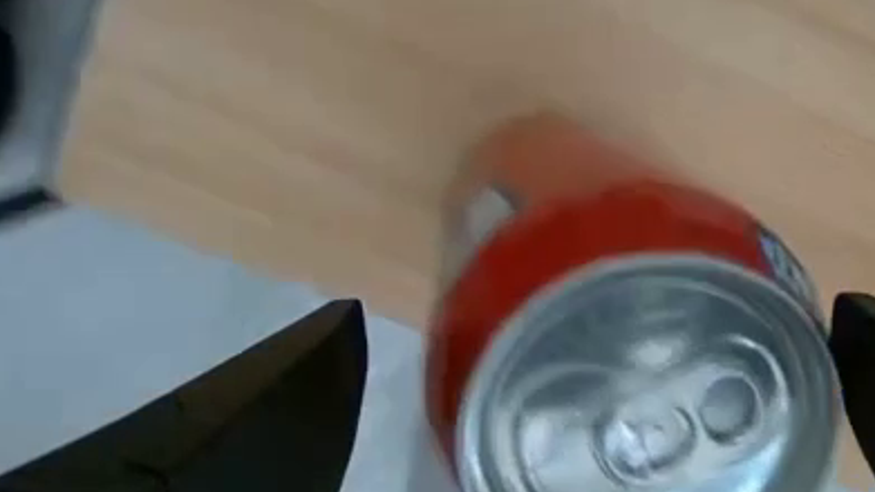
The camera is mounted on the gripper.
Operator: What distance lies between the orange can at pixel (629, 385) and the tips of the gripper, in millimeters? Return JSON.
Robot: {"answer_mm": 9}
